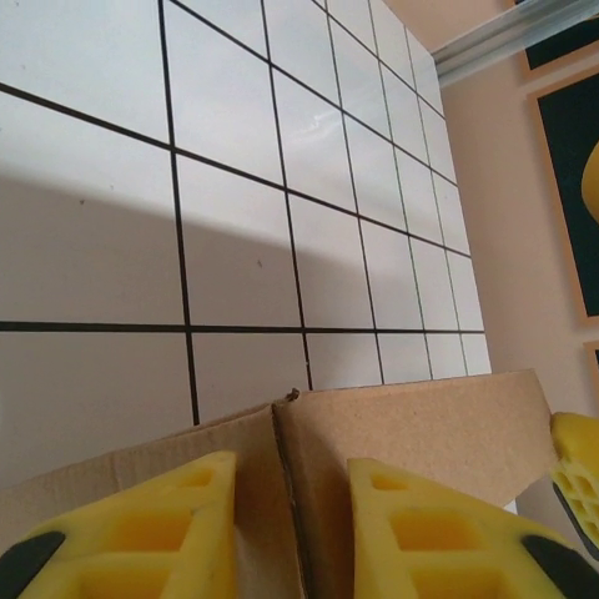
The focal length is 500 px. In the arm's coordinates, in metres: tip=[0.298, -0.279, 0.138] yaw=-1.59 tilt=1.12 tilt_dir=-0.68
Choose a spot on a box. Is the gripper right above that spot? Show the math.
Box: at (473, 433)
Going straight down, the gripper lands at: (288, 482)
Gap right in the image ≈ 0.085 m
Gap up in the image ≈ 0.013 m
Image right, in the arm's axes = (cos(yaw), sin(yaw)) = (cos(-1.59), sin(-1.59)) = (-0.019, -1.000)
Image up, in the arm's axes = (-sin(yaw), cos(yaw)) = (1.000, -0.019)
Move = gap right · image right + gap up · image up = 0.085 · (-0.019, -1.000) + 0.013 · (1.000, -0.019) = (0.011, -0.085) m
Goal = tip + move = (0.298, -0.279) + (0.011, -0.085) = (0.309, -0.364) m
Length of the move = √(0.011² + (-0.085)²) = 0.086 m
Lined up (within 0.02 m)? 0.086 ≥ 0.02, so no
